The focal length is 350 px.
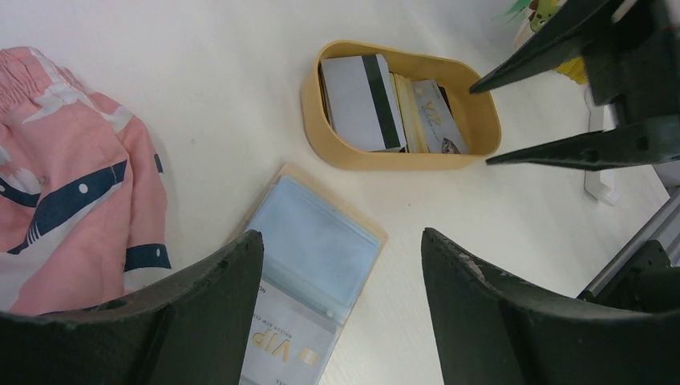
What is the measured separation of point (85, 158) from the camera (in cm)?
17.1

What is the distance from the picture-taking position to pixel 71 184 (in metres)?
0.17

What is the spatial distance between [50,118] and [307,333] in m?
0.19

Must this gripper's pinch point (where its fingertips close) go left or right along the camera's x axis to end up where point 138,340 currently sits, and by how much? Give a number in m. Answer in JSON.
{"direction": "left", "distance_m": 0.033}

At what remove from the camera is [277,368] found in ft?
0.71

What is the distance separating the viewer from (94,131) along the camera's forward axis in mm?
172

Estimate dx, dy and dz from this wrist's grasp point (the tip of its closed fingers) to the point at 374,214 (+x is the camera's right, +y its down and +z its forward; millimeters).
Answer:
(27, -1, 146)

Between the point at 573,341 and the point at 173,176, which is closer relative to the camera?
the point at 573,341

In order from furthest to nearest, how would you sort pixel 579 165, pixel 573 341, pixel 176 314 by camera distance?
pixel 579 165
pixel 176 314
pixel 573 341

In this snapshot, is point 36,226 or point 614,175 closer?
point 36,226

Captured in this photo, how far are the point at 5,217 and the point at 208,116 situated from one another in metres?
0.13

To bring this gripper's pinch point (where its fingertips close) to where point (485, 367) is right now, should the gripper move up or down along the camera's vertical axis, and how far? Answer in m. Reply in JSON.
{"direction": "down", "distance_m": 0.022}

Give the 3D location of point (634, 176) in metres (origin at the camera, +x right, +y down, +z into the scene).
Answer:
(0.428, -0.025, 0.508)

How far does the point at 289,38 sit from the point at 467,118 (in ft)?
0.65

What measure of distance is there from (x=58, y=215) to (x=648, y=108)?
0.30 metres

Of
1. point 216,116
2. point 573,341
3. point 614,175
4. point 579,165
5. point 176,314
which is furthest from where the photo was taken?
point 614,175

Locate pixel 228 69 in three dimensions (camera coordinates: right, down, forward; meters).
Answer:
(-0.093, -0.099, 0.276)

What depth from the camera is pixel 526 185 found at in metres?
0.39

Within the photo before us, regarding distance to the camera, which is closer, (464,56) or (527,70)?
(527,70)

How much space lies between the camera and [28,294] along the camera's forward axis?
0.424 ft

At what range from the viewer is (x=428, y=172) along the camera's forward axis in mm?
334

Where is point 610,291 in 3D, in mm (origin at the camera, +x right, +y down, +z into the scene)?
(302, 112, 391)

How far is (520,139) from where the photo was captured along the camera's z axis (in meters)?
0.41

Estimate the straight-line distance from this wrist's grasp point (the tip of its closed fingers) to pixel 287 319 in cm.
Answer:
11.0

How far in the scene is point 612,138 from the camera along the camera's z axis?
186 mm

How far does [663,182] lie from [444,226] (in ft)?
1.76

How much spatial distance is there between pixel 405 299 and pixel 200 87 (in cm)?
23.1
